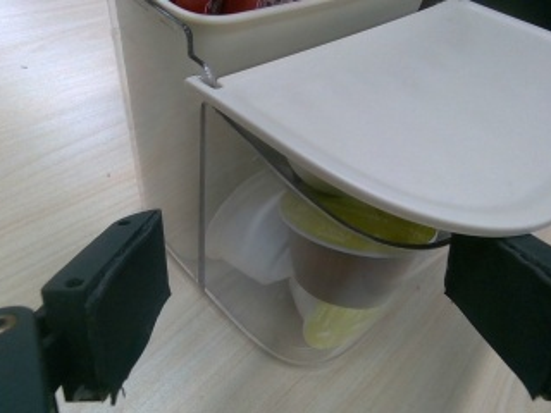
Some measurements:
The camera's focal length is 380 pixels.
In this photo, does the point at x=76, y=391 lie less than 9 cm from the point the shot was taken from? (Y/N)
Y.
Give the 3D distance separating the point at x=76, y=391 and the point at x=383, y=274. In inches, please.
roughly 3.3 in
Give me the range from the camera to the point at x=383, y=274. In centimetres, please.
Estimated at 11.3 cm.
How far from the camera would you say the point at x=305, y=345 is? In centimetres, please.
About 18.0 cm.
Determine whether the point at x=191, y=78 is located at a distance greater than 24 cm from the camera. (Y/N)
N.
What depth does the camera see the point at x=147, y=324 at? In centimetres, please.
About 8.7 cm.
